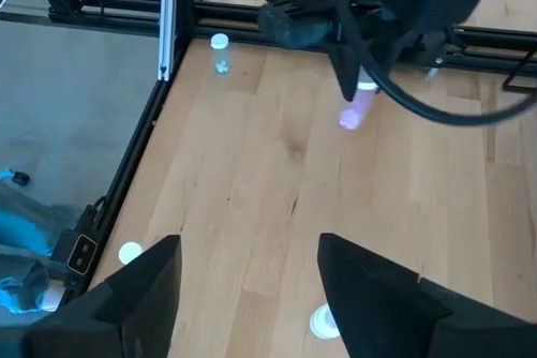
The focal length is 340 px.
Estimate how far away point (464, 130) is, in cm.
48.9
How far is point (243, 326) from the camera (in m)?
0.405
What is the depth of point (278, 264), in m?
0.433
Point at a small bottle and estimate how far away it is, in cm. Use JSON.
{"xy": [220, 39], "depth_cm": 53.3}
